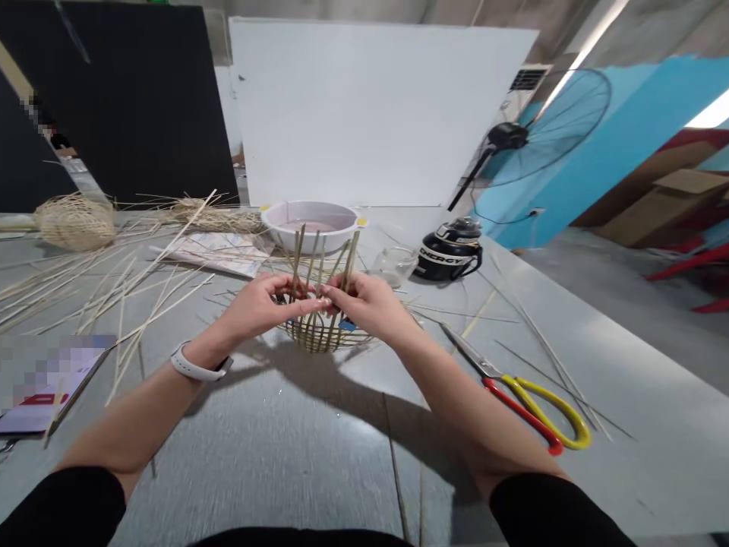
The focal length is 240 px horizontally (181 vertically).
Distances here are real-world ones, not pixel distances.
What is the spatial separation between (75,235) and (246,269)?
0.450m

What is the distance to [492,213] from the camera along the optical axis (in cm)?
236.9

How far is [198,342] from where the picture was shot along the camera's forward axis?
0.673 ft

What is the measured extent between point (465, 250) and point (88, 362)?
2.433ft

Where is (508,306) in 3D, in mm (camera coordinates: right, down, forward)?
(293, 94, 631)

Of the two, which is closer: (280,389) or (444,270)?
(280,389)

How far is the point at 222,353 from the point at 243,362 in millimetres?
161

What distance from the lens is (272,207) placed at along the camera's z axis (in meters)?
0.670

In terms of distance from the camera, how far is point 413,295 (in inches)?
23.22

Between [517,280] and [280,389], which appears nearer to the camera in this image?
[280,389]

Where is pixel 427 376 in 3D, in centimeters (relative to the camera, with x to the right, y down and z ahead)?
(5.8, 13.7, 27.2)

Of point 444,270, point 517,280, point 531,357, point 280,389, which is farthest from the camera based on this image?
point 517,280

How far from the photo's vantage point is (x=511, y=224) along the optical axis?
8.686 feet

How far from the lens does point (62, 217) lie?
37.1cm

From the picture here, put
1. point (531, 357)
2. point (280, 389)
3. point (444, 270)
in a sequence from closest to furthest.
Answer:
point (280, 389)
point (531, 357)
point (444, 270)

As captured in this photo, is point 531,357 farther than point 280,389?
Yes

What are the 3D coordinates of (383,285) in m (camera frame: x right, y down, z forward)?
(0.016, 0.017, 0.273)

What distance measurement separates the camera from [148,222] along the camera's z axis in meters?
0.612

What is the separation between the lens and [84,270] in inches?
16.63

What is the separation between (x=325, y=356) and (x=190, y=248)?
537mm

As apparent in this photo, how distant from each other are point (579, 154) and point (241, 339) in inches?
103.61

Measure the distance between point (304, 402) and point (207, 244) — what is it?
57.4 cm

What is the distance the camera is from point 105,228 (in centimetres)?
45.6
